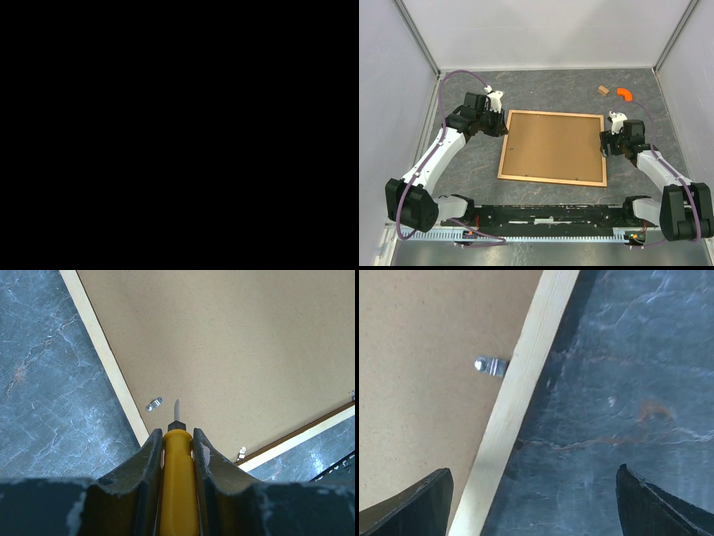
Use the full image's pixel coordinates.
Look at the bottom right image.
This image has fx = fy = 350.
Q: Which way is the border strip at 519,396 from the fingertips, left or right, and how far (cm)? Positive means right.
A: -0.7
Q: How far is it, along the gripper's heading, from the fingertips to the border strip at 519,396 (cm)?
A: 3.3
